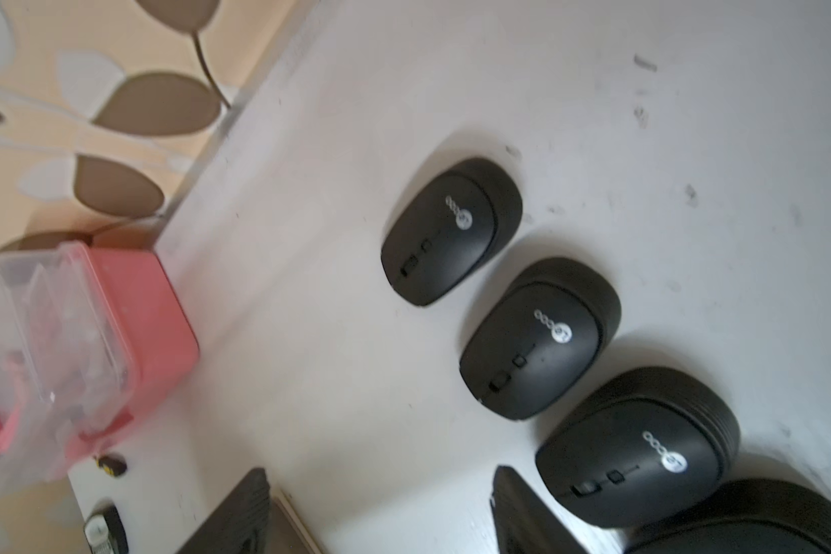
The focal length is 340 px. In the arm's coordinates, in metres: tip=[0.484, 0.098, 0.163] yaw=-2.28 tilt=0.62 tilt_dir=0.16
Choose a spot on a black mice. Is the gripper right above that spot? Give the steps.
Black mice: at (539, 338)
Where the gripper would land: (475, 371)
Offset right in the picture ≈ 0.034 m
Offset up in the picture ≈ 0.024 m
Picture right, in the arm's axes = (cos(yaw), sin(yaw)) = (cos(-2.28), sin(-2.28)) = (-0.651, -0.759)
Picture up, in the arm's axes = (-sin(yaw), cos(yaw)) = (0.759, -0.651)
Move = offset right × picture right + offset up × picture up = 0.034 × (-0.651, -0.759) + 0.024 × (0.759, -0.651) = (-0.004, -0.041) m
Goal = tip + move = (0.484, 0.098) + (-0.004, -0.041) = (0.480, 0.057) m
Distance to move = √((-0.004)² + (-0.041)²) = 0.041 m
Lined up (within 0.02 m)? 0.041 ≥ 0.02, so no
